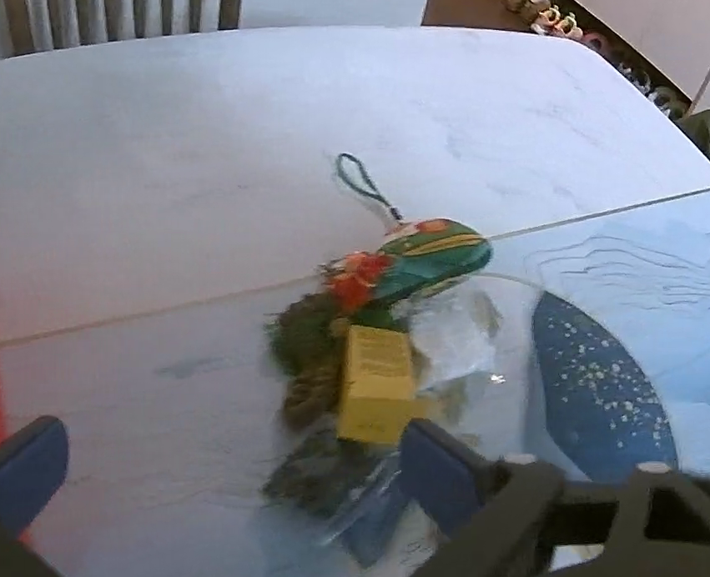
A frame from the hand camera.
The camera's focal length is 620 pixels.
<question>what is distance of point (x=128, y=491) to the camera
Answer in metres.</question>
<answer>I'd say 0.284m.</answer>
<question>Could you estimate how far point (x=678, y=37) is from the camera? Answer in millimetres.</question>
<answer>Somewhere near 1989mm.</answer>
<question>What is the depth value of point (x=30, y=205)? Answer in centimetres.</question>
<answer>Approximately 38.0cm.</answer>
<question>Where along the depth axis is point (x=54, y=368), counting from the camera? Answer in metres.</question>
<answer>The depth is 0.314m.</answer>
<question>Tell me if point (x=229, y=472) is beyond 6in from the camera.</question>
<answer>Yes.</answer>
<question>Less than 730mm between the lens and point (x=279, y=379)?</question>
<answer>Yes.</answer>
